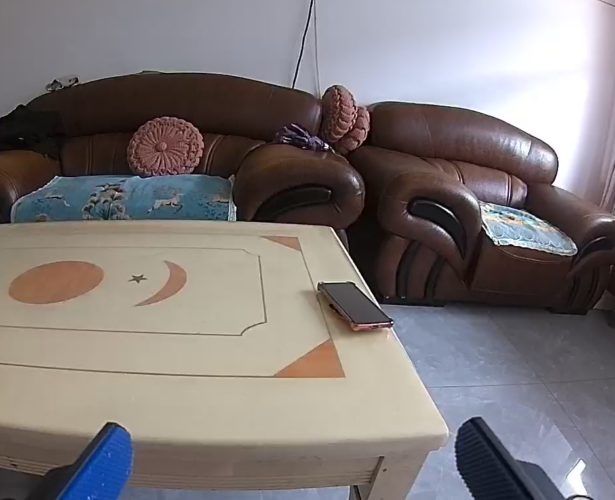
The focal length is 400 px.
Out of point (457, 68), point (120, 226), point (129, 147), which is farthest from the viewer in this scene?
point (457, 68)

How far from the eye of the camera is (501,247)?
161.2 cm

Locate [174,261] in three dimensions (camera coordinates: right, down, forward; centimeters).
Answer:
(-28.3, 1.9, 83.3)

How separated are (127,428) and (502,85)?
8.994ft

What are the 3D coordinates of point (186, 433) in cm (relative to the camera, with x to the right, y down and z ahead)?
(-13.7, 20.2, 40.5)

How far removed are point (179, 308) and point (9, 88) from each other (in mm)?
2357

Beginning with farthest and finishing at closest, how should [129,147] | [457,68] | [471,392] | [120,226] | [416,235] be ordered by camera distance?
[457,68] > [129,147] > [416,235] > [471,392] > [120,226]

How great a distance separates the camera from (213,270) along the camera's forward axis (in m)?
0.811

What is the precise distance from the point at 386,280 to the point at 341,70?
1.273 m

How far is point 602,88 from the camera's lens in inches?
91.68

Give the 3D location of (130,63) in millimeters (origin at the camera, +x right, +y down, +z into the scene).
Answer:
(-983, -1106, 1984)

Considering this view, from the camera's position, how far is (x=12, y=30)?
1.751 metres

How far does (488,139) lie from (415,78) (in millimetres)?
558

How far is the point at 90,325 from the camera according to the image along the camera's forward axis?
22.60 inches

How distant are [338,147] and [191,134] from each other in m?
0.757

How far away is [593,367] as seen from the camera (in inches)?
56.35

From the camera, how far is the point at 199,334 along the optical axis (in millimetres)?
592

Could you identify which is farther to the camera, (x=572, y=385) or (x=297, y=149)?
(x=297, y=149)

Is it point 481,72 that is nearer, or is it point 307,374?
point 307,374

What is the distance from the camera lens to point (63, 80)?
1.874m

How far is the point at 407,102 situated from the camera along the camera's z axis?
221.3 centimetres

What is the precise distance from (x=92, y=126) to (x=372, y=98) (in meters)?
1.550

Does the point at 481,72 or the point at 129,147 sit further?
the point at 481,72
